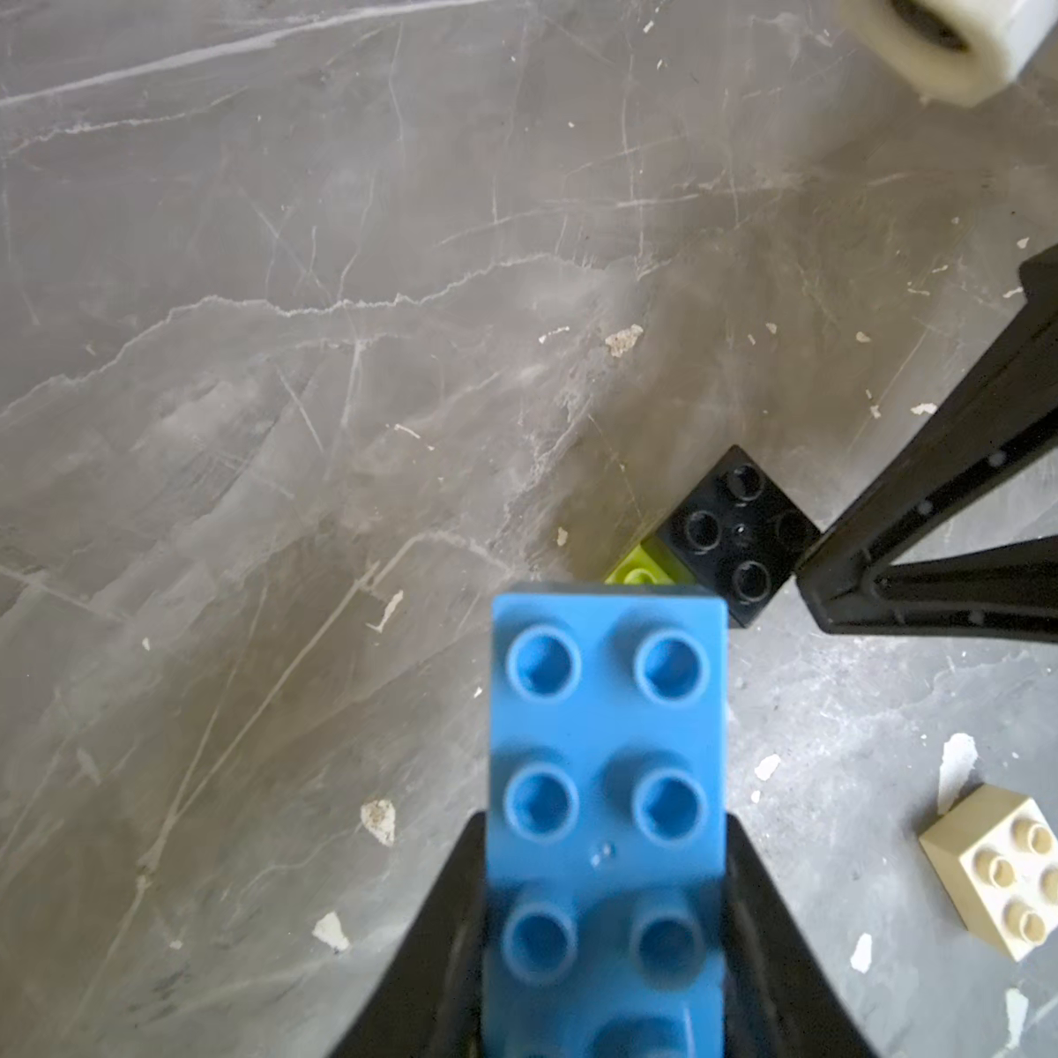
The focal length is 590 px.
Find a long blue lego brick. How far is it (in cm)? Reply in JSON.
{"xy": [607, 821], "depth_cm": 7.6}
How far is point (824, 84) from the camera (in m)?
0.251
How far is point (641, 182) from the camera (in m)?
0.230
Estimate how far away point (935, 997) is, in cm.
18.6
